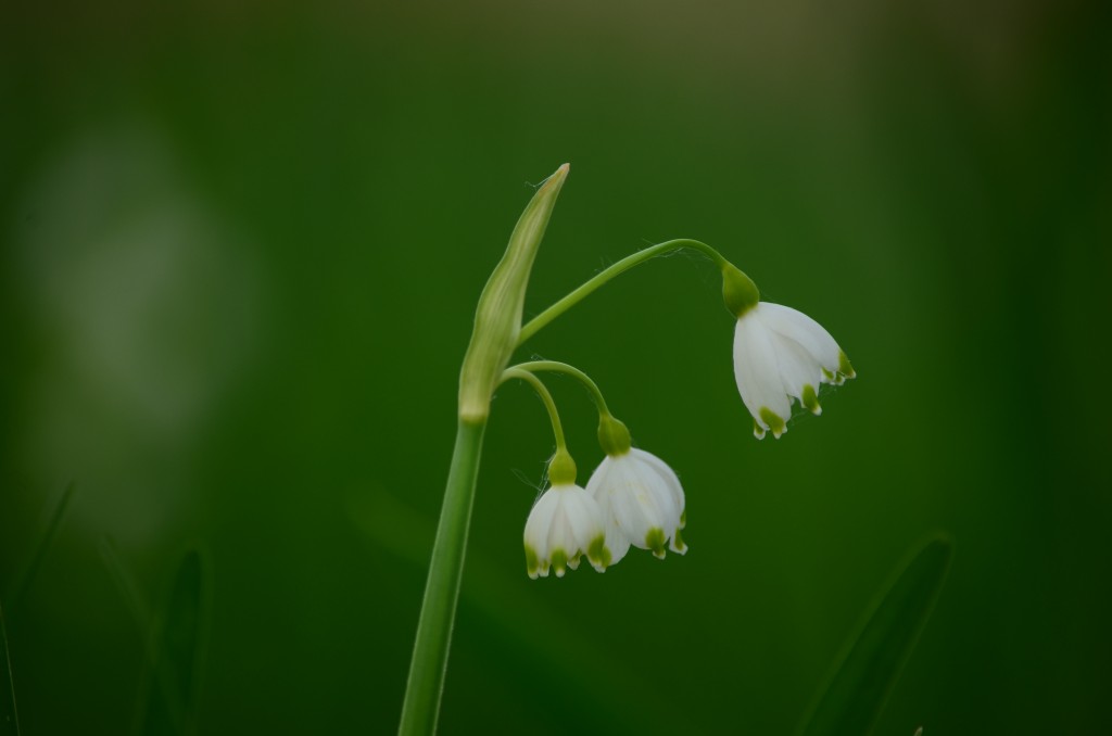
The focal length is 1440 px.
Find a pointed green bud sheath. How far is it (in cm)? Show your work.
Location: (504, 306)
Opposite edges: (464, 419), (566, 164)
Span in pixels = √((566 - 464)² + (419 - 164)²) = 275 px
Real span ≈ 3.8 cm
Depth = focal length × real span / span in pixels = 1440 × 3.8 / 275 = 19.9 cm
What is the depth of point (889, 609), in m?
0.210
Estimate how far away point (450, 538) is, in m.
0.188
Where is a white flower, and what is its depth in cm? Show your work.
Location: (783, 364)
Opposite edges: (778, 438), (785, 307)
Span in pixels = √((785 - 778)² + (438 - 307)²) = 131 px
Real span ≈ 1.9 cm
Depth = focal length × real span / span in pixels = 1440 × 1.9 / 131 = 20.9 cm
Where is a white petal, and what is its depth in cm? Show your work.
Location: (758, 369)
Opposite edges: (746, 313), (769, 427)
Span in pixels = √((769 - 746)² + (427 - 313)²) = 116 px
Real span ≈ 1.7 cm
Depth = focal length × real span / span in pixels = 1440 × 1.7 / 116 = 21.1 cm
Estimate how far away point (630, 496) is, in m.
0.213
